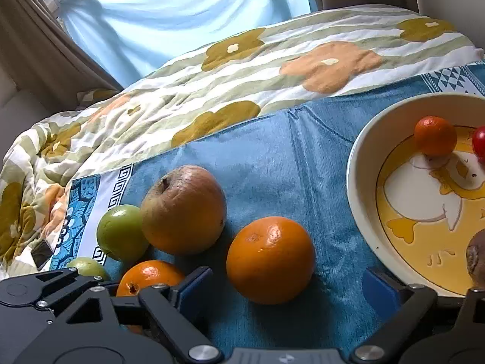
If the frame stays fixed, which way must the picture move to put the blue cloth near 135,21 in the centre, right or left? -> Right.
Is the part of the bowl near 417,209 lost if only the left half of the frame is kept? -> Yes.
